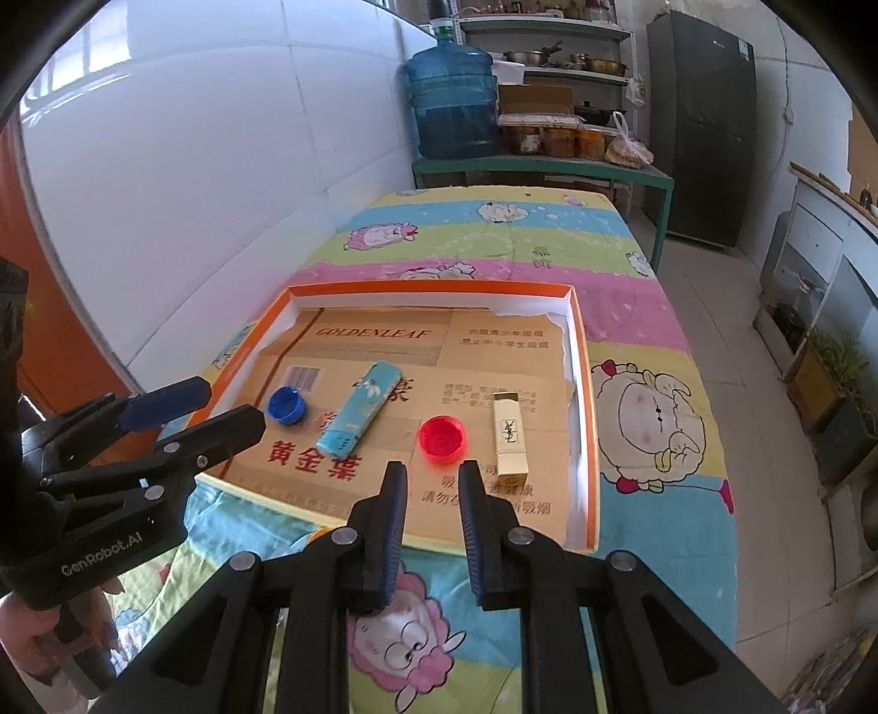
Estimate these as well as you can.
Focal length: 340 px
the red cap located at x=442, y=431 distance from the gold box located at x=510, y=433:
4.6 centimetres
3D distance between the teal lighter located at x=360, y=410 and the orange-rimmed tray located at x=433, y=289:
14.4 centimetres
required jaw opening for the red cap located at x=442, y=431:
3.3 centimetres
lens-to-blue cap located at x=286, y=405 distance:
25.2 centimetres
